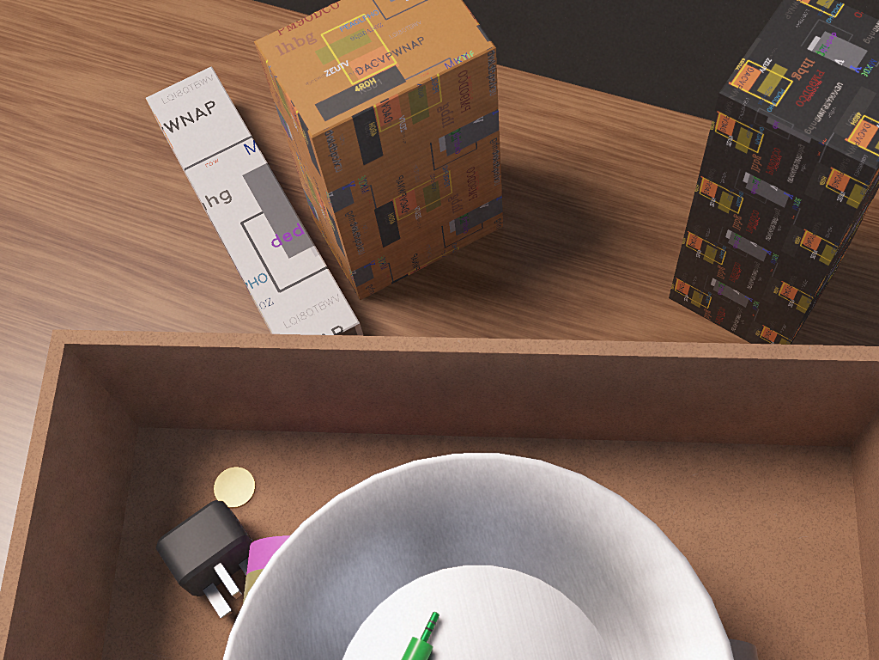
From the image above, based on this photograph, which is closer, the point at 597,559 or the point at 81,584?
the point at 597,559

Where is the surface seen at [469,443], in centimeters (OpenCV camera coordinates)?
(1.7, 6.2, 64.8)

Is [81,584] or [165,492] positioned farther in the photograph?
[165,492]

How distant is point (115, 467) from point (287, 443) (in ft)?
0.301

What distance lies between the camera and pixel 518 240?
70.1 centimetres

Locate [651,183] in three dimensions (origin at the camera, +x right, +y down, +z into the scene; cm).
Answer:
(12.6, -8.7, 71.0)

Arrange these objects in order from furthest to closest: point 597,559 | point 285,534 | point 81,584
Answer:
point 285,534
point 81,584
point 597,559

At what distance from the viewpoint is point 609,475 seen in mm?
636

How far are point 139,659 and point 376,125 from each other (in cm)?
29.7

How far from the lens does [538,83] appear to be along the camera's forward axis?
0.744 metres

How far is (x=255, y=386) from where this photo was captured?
597mm

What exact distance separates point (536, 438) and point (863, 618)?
188 mm

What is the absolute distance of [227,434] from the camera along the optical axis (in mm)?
660

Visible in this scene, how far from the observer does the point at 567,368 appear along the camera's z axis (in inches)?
21.82

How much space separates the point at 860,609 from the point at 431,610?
8.81 inches

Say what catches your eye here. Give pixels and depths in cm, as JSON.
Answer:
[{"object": "coin", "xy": [234, 486], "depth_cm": 64.5}]

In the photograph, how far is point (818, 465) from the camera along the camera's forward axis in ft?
2.068

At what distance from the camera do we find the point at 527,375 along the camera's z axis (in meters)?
0.565
